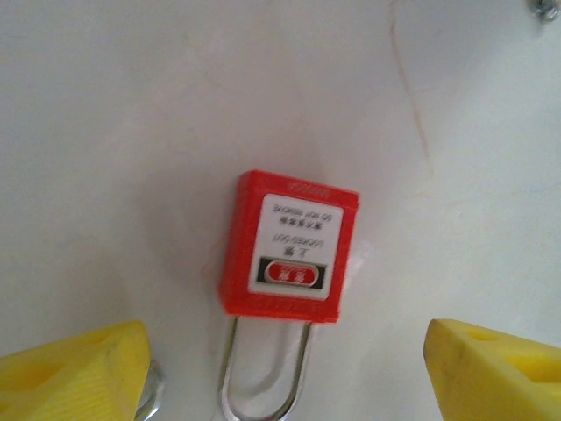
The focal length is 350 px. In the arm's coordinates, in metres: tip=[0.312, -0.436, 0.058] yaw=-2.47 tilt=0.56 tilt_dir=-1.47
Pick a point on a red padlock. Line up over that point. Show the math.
Red padlock: at (289, 246)
Where the gripper would land: (267, 318)
Error right in the picture ≈ 0.008 m
Error up in the picture ≈ 0.023 m
Picture right, in the arm's axes = (cos(yaw), sin(yaw)) = (cos(-2.47), sin(-2.47)) = (-0.783, -0.622)
Picture up, in the arm's axes = (-sin(yaw), cos(yaw)) = (0.622, -0.783)
Move = error right × picture right + error up × picture up = 0.008 × (-0.783, -0.622) + 0.023 × (0.622, -0.783) = (0.008, -0.023) m
Target = tip + move = (0.312, -0.436) + (0.008, -0.023) = (0.320, -0.459) m
Distance to move = √(0.008² + (-0.023)²) = 0.024 m
Lined up before moving (within 0.02 m)? 0.024 ≥ 0.02, so no
